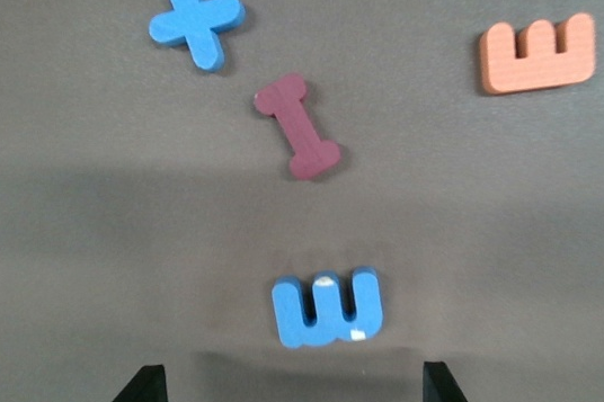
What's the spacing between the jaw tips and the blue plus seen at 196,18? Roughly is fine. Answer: I'd put it at 0.13 meters.
